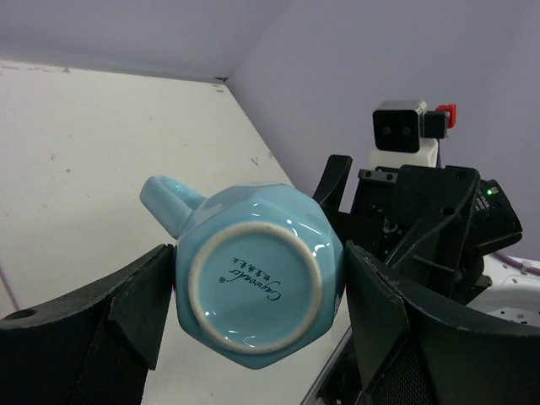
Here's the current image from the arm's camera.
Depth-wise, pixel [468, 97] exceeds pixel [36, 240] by twenty-nine centimetres.
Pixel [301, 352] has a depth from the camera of fifty-nine centimetres.
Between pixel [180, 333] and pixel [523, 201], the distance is seventy-one centimetres.
